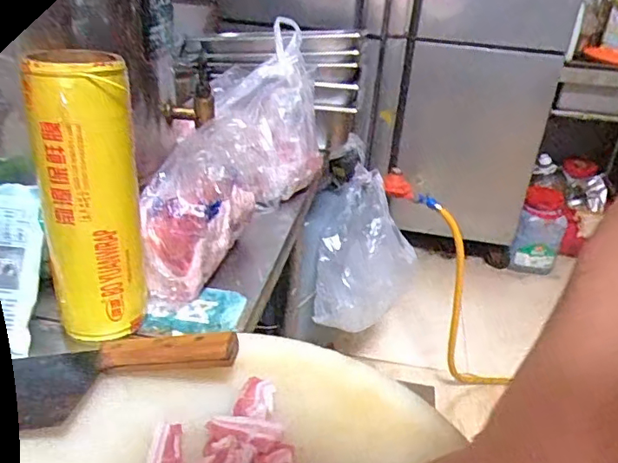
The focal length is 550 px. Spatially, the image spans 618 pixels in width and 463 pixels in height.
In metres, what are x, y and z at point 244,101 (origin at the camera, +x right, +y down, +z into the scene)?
(-0.097, -0.196, 0.819)

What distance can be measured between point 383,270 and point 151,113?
0.77 m

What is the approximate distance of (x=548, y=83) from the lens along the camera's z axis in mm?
2063

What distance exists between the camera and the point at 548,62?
1.97 metres

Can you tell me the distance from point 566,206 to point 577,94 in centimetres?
43.9

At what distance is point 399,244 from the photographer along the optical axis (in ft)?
4.31

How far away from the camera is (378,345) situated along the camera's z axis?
5.610ft

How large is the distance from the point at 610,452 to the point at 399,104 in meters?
1.78

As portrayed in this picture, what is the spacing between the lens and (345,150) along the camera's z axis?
131.5 cm

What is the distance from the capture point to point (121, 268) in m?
0.52

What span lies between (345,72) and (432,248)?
1.39 meters

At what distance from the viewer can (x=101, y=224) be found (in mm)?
495

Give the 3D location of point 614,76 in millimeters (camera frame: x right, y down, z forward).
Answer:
(1126, -570, 2012)

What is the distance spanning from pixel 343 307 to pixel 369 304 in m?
0.07

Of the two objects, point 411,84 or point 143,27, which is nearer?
point 143,27

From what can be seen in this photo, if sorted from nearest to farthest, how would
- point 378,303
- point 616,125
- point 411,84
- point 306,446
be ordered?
1. point 306,446
2. point 378,303
3. point 411,84
4. point 616,125

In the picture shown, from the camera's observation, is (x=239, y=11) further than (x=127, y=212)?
Yes

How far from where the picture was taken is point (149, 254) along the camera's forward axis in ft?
1.88

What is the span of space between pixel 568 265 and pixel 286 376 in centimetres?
205.6

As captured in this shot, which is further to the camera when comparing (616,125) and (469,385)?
(616,125)

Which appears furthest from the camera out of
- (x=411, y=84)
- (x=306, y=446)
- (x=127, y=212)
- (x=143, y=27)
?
(x=411, y=84)

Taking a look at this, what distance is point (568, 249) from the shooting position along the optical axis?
221.1cm

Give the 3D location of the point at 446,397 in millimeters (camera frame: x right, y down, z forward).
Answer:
(406, 491, 1613)
